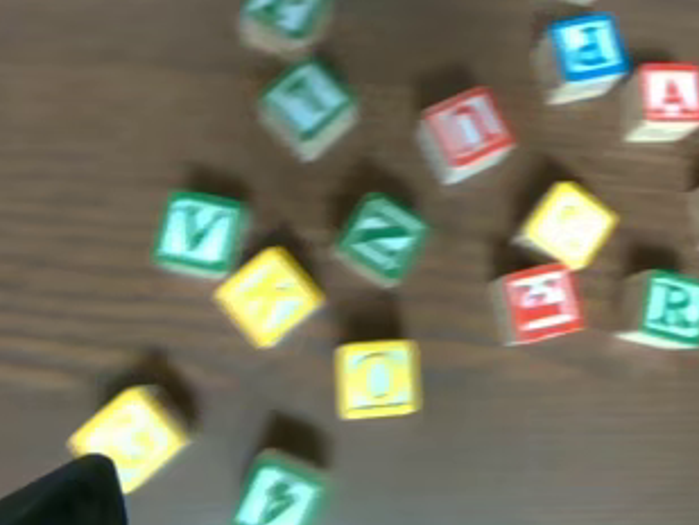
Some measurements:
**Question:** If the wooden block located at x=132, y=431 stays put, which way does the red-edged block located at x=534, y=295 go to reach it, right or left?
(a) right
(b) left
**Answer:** b

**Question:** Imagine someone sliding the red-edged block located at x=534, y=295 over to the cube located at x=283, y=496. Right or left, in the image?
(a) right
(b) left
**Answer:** b

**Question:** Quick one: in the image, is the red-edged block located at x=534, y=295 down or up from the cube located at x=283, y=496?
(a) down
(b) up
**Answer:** b

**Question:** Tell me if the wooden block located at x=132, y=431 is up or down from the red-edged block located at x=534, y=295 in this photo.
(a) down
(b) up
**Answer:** a

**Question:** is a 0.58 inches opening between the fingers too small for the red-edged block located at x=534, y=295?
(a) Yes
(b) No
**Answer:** a

